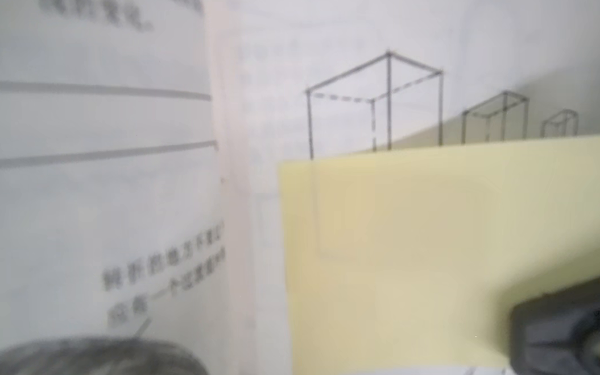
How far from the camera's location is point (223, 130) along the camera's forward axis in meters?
0.08

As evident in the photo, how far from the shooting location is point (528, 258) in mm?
99

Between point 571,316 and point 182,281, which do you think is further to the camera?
point 571,316

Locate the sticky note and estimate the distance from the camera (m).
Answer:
[446,267], 0.094 m

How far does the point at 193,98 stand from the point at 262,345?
0.174 feet

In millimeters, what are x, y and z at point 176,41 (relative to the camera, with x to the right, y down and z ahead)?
(-22, -24, 71)

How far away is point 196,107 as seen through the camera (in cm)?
7.4

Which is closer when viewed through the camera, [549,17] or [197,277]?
[197,277]

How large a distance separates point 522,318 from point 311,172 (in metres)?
0.07

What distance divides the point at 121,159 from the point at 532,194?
0.09m

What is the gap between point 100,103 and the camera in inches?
2.38

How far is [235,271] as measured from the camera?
8.3cm

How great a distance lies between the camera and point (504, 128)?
97mm

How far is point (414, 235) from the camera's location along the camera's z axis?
0.09 meters

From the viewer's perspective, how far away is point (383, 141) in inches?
3.43

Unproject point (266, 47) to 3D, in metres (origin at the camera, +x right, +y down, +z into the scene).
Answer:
(-0.007, -0.025, 0.079)

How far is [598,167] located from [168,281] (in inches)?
4.06
